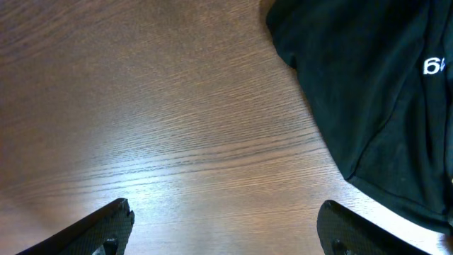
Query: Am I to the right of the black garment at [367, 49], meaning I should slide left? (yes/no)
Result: no
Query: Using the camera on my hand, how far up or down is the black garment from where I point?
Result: 5.5 cm up
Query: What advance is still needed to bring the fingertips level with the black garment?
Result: 9.0 cm
